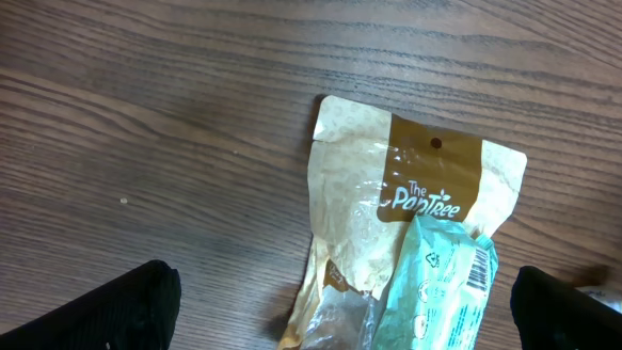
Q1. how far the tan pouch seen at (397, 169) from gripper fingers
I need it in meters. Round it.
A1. Distance is 0.11 m.

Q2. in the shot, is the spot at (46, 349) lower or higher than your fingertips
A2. In the shot, the spot at (46, 349) appears lower than the fingertips.

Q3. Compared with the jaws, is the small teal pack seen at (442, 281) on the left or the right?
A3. Right!

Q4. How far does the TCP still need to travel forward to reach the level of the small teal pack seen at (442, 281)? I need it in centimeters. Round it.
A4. Approx. 8 cm.

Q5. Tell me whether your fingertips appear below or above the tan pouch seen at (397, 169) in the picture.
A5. In the picture, the fingertips are below the tan pouch seen at (397, 169).

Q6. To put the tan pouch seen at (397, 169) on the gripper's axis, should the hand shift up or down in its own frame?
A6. You'd move down.

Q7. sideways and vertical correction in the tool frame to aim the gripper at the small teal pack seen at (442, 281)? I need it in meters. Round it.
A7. Shift 0.06 m right and 0.08 m down.

